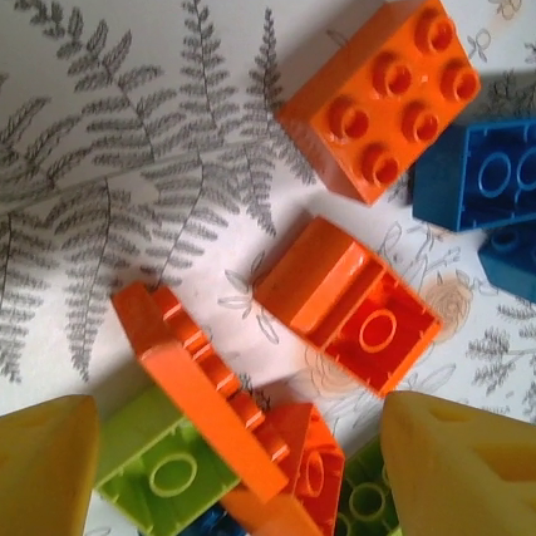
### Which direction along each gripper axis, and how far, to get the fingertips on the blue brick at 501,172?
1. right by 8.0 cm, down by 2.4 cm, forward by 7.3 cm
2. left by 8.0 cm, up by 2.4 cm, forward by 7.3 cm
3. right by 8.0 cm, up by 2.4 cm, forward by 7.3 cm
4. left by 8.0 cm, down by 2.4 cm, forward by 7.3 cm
3

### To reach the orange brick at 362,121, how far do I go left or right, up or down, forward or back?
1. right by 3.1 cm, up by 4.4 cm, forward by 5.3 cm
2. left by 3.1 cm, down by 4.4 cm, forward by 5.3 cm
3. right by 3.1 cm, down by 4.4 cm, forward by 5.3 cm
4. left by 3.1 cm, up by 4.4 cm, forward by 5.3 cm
1

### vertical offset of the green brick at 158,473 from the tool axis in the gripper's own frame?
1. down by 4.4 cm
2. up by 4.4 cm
1

